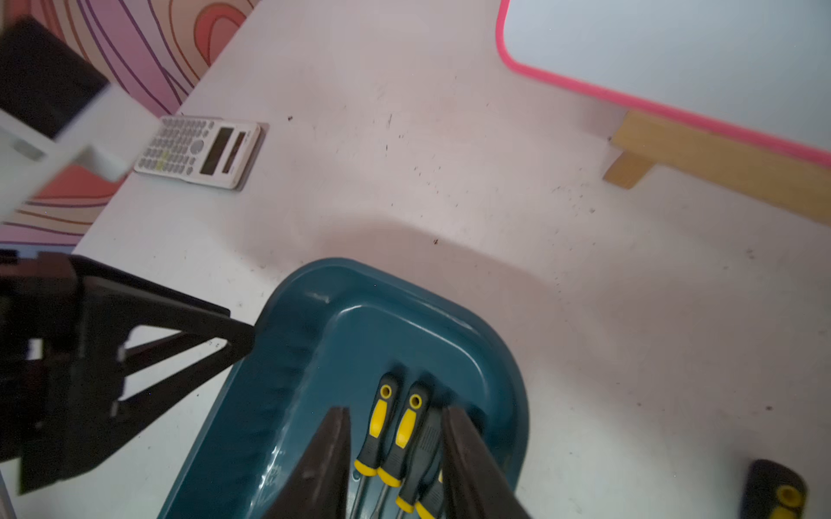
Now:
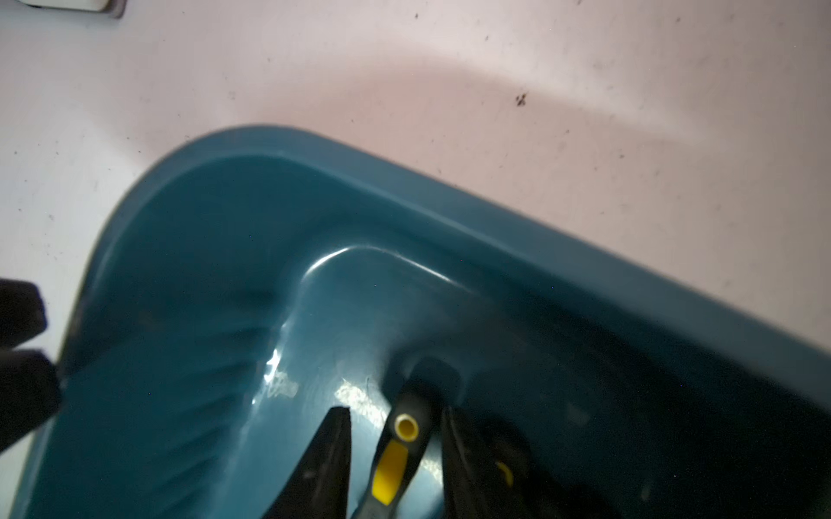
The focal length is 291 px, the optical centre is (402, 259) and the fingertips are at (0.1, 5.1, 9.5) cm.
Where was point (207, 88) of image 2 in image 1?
[288, 228]
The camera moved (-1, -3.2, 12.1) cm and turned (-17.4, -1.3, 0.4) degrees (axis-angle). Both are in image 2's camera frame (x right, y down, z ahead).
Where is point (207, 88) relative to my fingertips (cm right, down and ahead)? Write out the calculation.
Match in image 1: (288, 228)
Lens distortion: small
Without the rotation = (288, 228) rotated by (17.4, 1.3, -0.4) degrees = (286, 134)
Disparity in x = 286 - 207 = 79 px
Pixels from centre = 286 - 402 = -116 px
Depth = (focal length * move right - pixels from centre * move ahead) / disparity = (291 * (-1) - (-116) * 12.1) / 79 = (-291 - (-1403.6)) / 79 = 1112.6 / 79 = 14.1 cm
Right of the camera: about -9.4 cm
Down from the camera: about -7.8 cm
From the fingertips = (right, down, depth) - fingertips = (-9.4, -7.8, 14.1) - (0.1, 5.1, 9.5) = (-9.5, -12.9, 4.6) cm
Between the fingers? no
